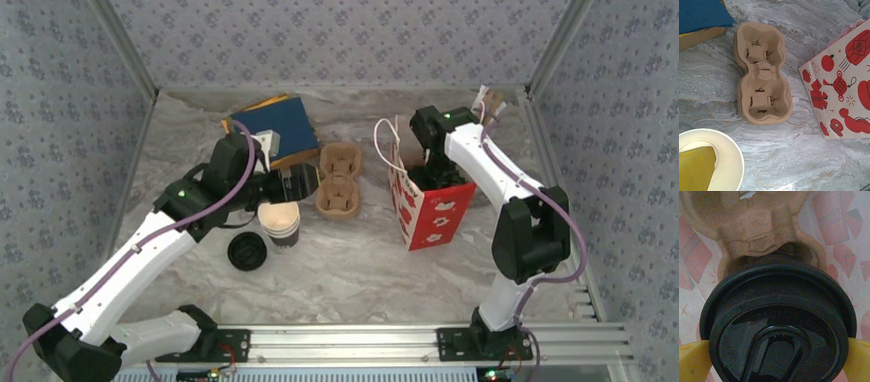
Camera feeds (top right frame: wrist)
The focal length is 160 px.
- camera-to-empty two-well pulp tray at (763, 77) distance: 12.3 inches.
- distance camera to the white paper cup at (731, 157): 8.0 inches.
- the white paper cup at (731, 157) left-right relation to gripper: Left.
